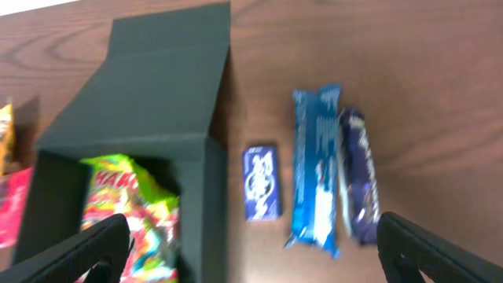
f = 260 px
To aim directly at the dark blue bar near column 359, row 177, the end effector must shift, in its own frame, down.
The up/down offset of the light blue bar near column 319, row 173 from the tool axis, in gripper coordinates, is 2.6 inches down.
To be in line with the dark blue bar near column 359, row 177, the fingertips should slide 4.5 inches right.
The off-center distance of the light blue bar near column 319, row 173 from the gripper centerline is 2.7 inches right.
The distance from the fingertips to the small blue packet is 7.4 inches.
